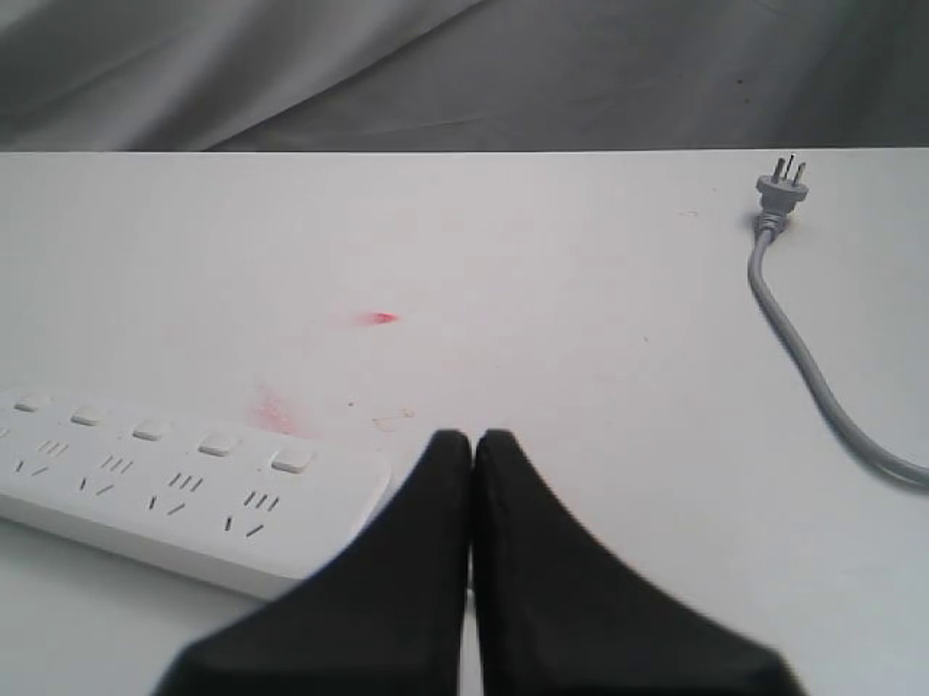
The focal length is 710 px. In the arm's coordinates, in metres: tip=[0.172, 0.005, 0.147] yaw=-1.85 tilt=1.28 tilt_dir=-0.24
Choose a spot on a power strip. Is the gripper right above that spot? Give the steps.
Power strip: pixel (176, 486)
Spot straight below the gripper: below the picture
Error right in the picture ≈ -0.148 m
Error up in the picture ≈ 0.141 m
Picture right, in the arm's axes = (cos(yaw), sin(yaw)) = (cos(-1.85), sin(-1.85)) = (-0.276, -0.961)
Picture up, in the arm's axes = (-sin(yaw), cos(yaw)) = (0.961, -0.276)
Move = error right × picture right + error up × picture up = -0.148 × (-0.276, -0.961) + 0.141 × (0.961, -0.276) = (0.176, 0.103) m
New position = tip + move = (0.172, 0.005) + (0.176, 0.103) = (0.348, 0.108) m
Distance to move = √(0.176² + 0.103²) = 0.204 m
Lined up (within 0.02 m)? 0.204 ≥ 0.02, so no
